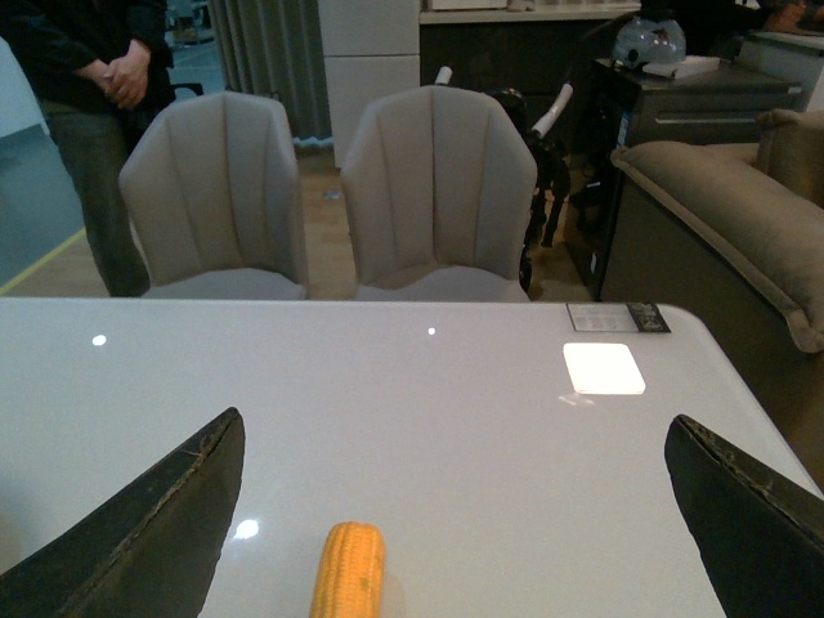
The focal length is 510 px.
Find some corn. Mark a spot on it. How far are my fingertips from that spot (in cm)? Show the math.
Where the fingertips would meet: pixel (452, 430), depth ~ 10.0 cm
Corn: pixel (349, 572), depth ~ 36.2 cm
Forward = object depth - fingertip depth = 36.2 - 10.0 = 26.2 cm
Right of the fingertips ~ -5.3 cm
Down from the fingertips ~ 16.0 cm
Straight-line distance = sqrt(forward**2 + right**2 + down**2) = sqrt(26.2**2 + (-5.3)**2 + 16.0**2) = 31.2 cm
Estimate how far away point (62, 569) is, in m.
0.061
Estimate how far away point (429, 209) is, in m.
1.178
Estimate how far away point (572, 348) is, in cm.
69.9
